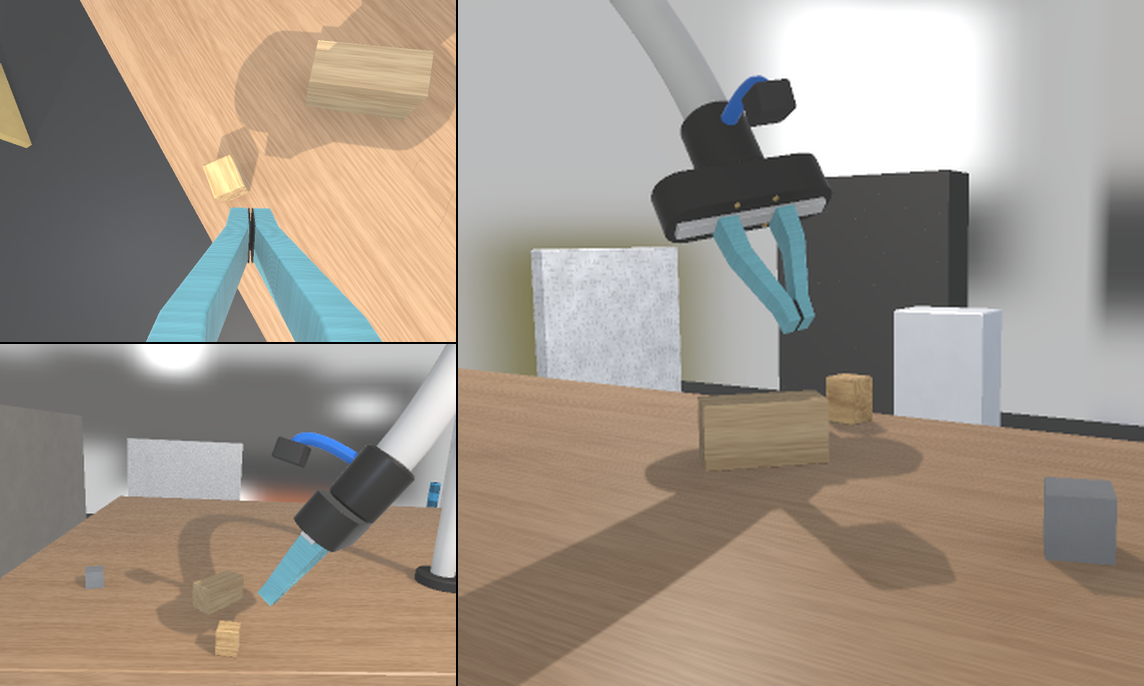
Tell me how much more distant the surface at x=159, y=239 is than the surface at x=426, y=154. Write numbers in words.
Nine hundred seventy-one millimetres.
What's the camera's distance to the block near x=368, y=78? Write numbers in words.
One hundred ninety-two millimetres.
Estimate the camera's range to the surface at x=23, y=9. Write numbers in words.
One thousand six hundred forty-five millimetres.
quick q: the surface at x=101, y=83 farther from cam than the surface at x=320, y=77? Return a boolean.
True
